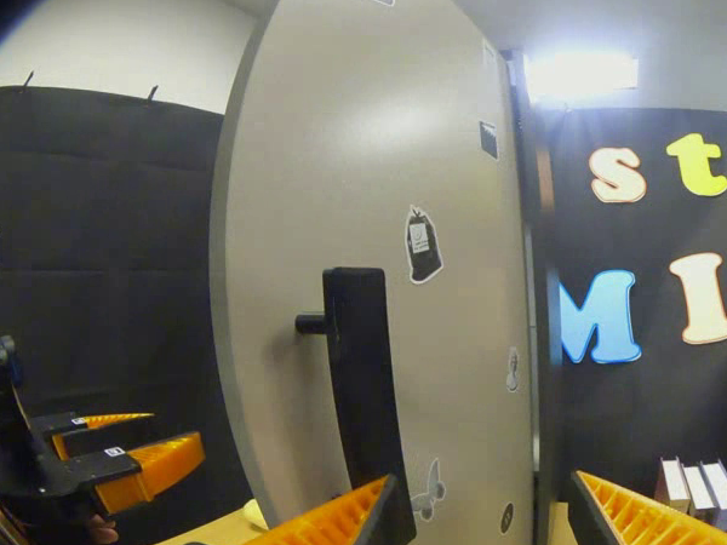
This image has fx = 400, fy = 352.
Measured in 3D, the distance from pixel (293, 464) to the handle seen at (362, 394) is 0.048 meters.
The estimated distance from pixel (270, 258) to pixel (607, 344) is 0.987 meters.
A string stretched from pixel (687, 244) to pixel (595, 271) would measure 0.310 meters.
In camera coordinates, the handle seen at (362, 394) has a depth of 0.150 meters.
